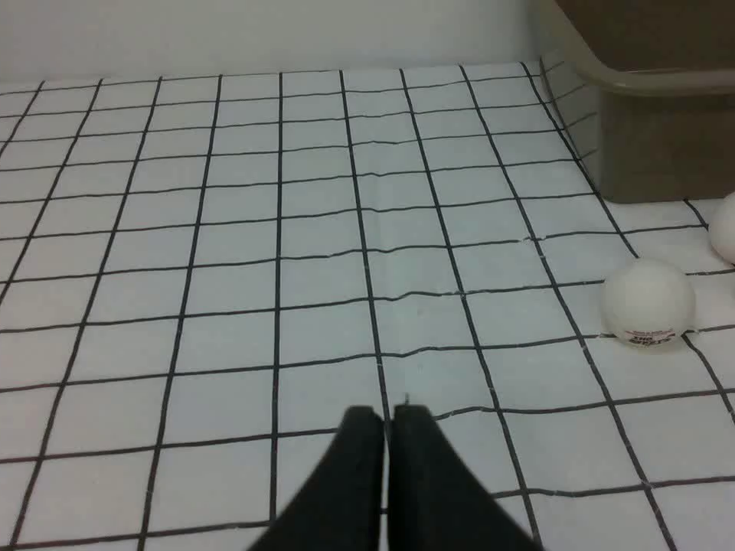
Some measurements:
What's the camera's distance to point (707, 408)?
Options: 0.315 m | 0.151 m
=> 0.315 m
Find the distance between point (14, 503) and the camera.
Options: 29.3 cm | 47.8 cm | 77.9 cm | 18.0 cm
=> 29.3 cm
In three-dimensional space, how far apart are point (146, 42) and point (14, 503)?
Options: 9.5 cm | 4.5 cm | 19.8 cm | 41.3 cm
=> 41.3 cm
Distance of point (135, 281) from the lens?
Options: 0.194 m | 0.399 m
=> 0.399 m
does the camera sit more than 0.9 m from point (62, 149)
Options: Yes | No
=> No
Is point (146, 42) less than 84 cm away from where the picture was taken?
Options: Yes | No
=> Yes
